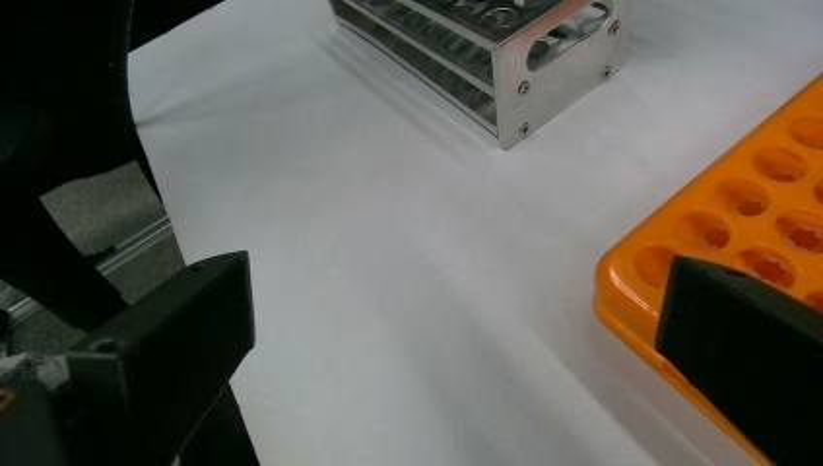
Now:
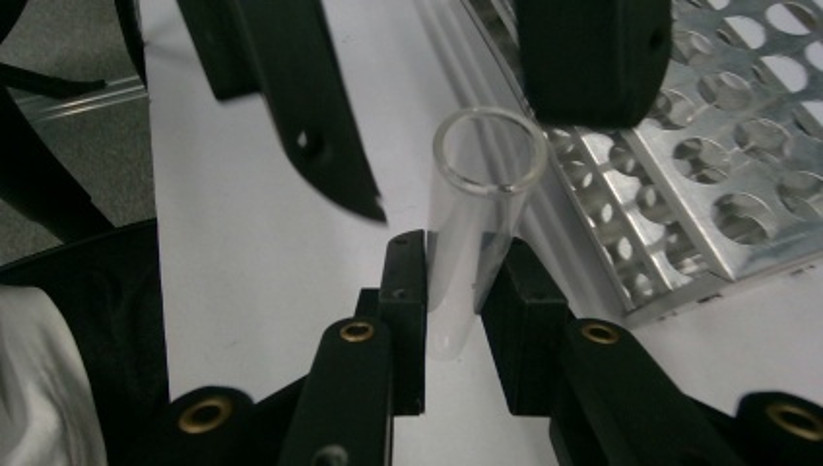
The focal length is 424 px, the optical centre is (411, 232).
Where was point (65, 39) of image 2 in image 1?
[75, 227]
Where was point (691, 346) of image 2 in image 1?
[552, 142]
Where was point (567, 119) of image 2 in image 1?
moved
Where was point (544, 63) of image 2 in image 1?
moved
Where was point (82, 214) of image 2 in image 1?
[116, 308]
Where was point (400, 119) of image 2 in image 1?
[321, 101]
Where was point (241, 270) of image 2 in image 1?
[234, 222]
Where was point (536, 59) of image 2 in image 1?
moved
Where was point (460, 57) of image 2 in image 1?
[352, 55]
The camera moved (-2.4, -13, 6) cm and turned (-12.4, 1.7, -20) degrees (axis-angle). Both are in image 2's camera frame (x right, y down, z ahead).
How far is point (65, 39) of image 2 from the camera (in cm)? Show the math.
Same point in image 1: (75, 227)
Lens distortion: small
With the camera's turn undone = (75, 227) rotated by (12.4, -1.7, 20) degrees = (74, 5)
Shift in y = 5 − 39 = -34 px
Pixels from centre = 5 − 232 = -227 px
Depth = (focal length × move down − pixels from centre × move ahead) ÷ shift = (424 × (-13) − (-227) × 6) ÷ (-34) = (-5512 − (-1362)) ÷ (-34) = -4150 ÷ (-34) = 122.1 cm
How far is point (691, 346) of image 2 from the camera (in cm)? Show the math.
Same point in image 1: (552, 142)
Lens distortion: small
With the camera's turn undone = (552, 142) rotated by (12.4, -1.7, 20) degrees = (586, 100)
Shift in y = 100 − 346 = -246 px
Pixels from centre = 100 − 232 = -132 px
Depth = (focal length × move down − pixels from centre × move ahead) ÷ shift = (424 × (-13) − (-132) × 6) ÷ (-246) = (-5512 − (-792)) ÷ (-246) = -4720 ÷ (-246) = 19.2 cm
